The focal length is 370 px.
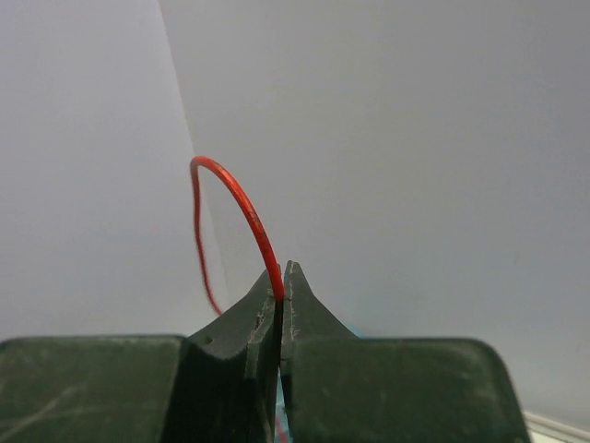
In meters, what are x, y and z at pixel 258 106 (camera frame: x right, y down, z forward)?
(-0.073, -0.224, 0.695)

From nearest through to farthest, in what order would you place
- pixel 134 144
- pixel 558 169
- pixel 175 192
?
pixel 558 169
pixel 134 144
pixel 175 192

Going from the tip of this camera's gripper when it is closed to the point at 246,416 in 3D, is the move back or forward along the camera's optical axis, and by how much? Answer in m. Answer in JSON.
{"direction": "back", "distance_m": 0.090}

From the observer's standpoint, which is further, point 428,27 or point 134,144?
point 134,144

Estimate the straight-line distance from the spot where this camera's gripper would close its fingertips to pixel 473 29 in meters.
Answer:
0.491

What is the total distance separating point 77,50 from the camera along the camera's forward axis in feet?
1.877

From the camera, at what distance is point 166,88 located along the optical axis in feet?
2.386

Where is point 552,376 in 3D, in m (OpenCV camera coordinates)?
(0.454, 0.269, 0.638)

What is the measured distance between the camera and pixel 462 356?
33 millimetres

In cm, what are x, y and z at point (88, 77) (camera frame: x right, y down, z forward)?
(-34.2, -23.9, 59.1)

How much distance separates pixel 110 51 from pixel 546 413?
1024 millimetres

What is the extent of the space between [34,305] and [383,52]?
0.671 metres

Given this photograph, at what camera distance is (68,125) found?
576mm

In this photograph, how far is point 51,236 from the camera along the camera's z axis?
58.0 cm

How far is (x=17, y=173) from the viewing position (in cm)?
52.6

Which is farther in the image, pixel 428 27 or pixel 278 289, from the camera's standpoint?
pixel 428 27

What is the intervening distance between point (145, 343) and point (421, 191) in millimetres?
622

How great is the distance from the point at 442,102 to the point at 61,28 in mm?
586

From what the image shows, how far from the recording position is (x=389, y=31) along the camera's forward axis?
52.8 cm

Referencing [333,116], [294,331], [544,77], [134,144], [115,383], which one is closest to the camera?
[115,383]

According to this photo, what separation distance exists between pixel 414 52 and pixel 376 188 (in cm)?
22.6

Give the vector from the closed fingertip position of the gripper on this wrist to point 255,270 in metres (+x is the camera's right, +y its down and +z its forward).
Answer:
(-0.097, 0.098, 0.762)

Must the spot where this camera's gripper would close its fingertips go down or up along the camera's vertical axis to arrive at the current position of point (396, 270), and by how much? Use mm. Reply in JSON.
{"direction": "down", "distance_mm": 71}

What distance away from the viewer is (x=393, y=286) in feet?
2.378

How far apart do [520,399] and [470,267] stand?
0.979 feet

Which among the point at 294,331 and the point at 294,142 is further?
the point at 294,142

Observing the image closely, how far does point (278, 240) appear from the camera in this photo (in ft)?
2.704
